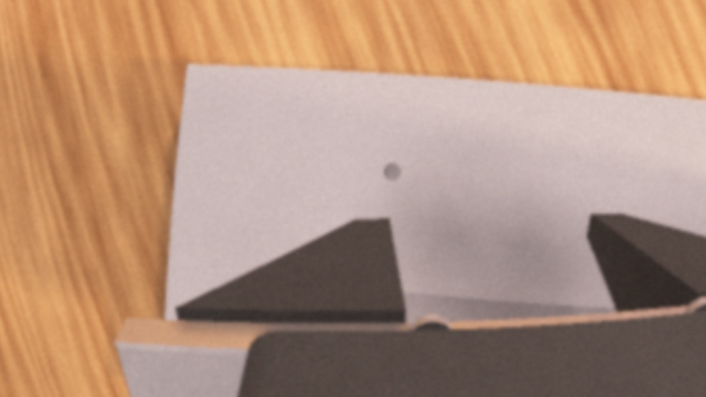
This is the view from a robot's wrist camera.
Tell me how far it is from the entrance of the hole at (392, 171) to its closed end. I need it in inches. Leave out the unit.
0.2
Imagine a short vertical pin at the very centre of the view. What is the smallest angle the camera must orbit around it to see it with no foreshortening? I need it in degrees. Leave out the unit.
80
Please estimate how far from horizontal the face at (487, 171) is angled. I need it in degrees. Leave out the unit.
0
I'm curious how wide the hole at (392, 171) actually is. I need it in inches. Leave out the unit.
0.2
